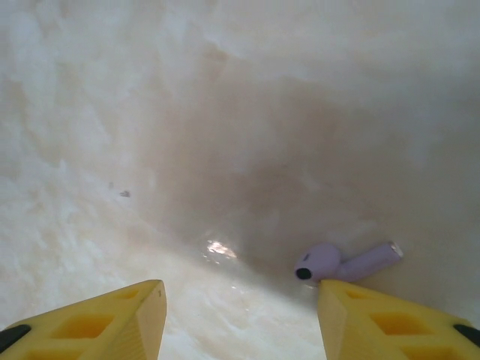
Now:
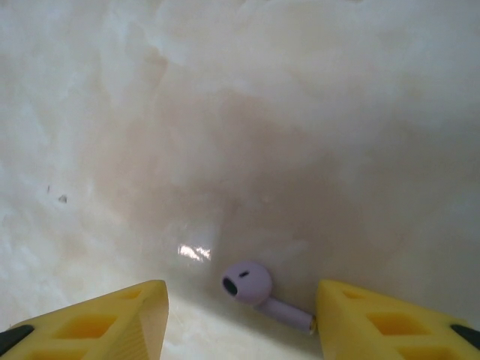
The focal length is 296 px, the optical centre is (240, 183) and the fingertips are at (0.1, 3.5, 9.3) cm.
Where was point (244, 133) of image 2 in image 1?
[304, 118]
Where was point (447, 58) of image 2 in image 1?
out of view
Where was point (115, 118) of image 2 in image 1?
[174, 113]
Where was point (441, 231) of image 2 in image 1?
out of view
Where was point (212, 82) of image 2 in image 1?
[271, 71]
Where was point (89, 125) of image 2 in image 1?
[150, 122]
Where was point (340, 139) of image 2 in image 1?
[405, 118]
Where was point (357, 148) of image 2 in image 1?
[424, 126]
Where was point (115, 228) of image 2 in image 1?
[176, 218]
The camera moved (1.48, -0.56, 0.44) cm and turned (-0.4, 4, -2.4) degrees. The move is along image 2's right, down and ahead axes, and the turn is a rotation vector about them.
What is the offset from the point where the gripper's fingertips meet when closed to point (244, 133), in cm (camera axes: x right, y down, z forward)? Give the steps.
In image 1: (304, 118)
Lens distortion: small
With the camera's turn undone = (304, 118) rotated by (0.4, -4, 2.4) degrees = (285, 119)
Parallax in x = 285 - 244 = 41 px
Pixels from centre = 285 - 240 = 45 px
Depth = (focal length · move right - pixels from centre · move ahead) / parallax = (296 · 1.48 - 45 · 0.44) / 41 = (438.08 - 19.8) / 41 = 418.28 / 41 = 10.2 cm
Right of the camera = (x - centre x) · depth / focal length = (244 - 240) · 10.2 / 296 = 0.1 cm
Down from the camera = (y - centre y) · depth / focal length = (133 - 183) · 10.2 / 296 = -1.7 cm
Offset = (right, down, depth) - fingertips = (0.1, -1.7, 10.2) - (0.1, 3.5, 9.3) = (0.0, -5.2, 0.9) cm
Would closing now pinch that exact spot? no
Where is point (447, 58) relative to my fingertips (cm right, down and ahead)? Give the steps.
In image 1: out of view, so can't triangulate
Depth by eye ≈ 7.6 cm
Right of the camera = (x - centre x) · depth / focal length = (447 - 240) · 7.6 / 296 = 5.3 cm
Down from the camera = (y - centre y) · depth / focal length = (58 - 183) · 7.6 / 296 = -3.2 cm
Offset = (right, down, depth) - fingertips = (5.3, -3.2, 7.6) - (0.1, 3.5, 9.3) = (5.2, -6.7, -1.7) cm
Would closing now pinch that exact spot? no
